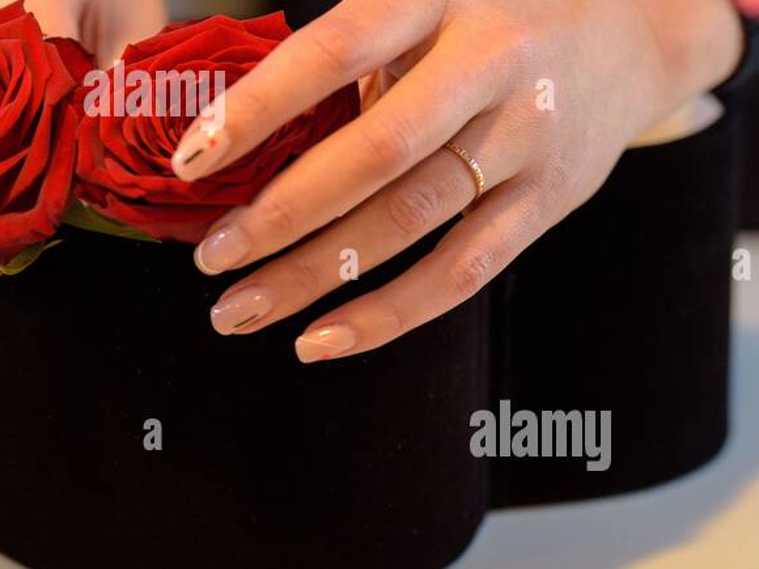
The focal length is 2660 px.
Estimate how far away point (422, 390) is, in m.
0.727
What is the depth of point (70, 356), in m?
0.722
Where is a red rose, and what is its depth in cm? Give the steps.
Location: (166, 113)
Endpoints: (79, 194), (289, 34)
Span in the image = √((289 − 79)² + (194 − 34)²) = 264 px
Real span ≈ 6.8 cm
Depth = focal length × real span / span in the image = 2660 × 6.8 / 264 = 68.5 cm
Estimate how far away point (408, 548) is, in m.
0.742
